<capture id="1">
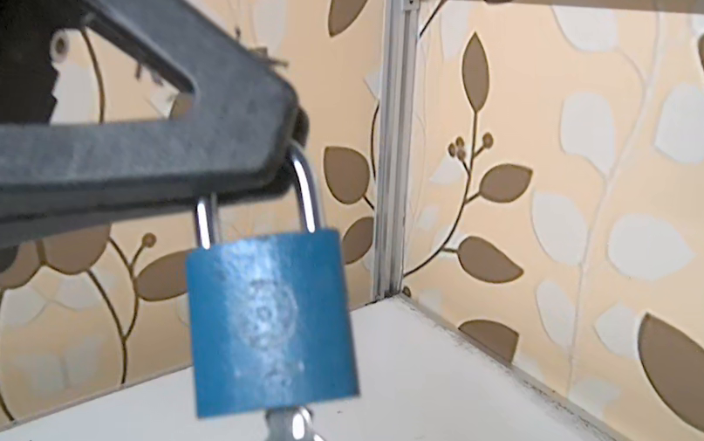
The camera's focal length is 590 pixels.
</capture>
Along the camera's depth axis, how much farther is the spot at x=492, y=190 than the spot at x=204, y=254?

645 millimetres.

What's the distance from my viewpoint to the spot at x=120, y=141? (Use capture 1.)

88 millimetres.

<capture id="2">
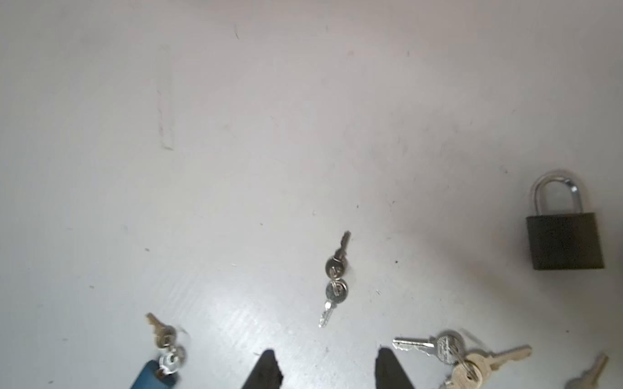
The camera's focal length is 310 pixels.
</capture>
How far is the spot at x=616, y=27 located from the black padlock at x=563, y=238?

130 millimetres.

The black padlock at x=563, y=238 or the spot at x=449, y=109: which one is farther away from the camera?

The spot at x=449, y=109.

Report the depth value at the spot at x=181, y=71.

266 millimetres.

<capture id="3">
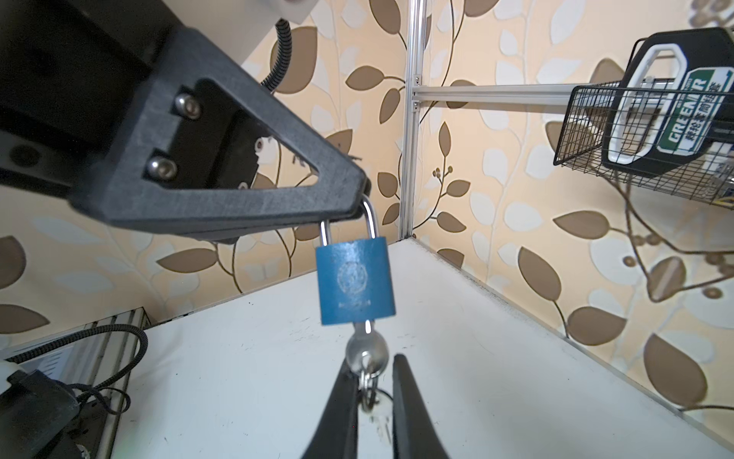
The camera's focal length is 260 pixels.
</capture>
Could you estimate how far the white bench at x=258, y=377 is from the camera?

433 millimetres.

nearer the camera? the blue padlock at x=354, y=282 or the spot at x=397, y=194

The blue padlock at x=354, y=282.

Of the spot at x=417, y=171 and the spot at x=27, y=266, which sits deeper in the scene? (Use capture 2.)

The spot at x=27, y=266.

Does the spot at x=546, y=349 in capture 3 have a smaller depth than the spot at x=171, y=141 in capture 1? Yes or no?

No.

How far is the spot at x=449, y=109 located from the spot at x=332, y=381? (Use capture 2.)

181 millimetres.

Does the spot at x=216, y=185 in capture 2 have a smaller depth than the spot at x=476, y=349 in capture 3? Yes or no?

Yes.

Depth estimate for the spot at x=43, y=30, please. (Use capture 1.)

118 millimetres.

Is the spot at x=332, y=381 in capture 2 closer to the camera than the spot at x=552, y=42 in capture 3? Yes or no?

Yes.

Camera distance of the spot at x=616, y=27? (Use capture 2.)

176 millimetres.

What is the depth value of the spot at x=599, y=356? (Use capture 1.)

641 millimetres.

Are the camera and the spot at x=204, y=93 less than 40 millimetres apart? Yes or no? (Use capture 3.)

No.

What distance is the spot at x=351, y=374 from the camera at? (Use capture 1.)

86 millimetres.

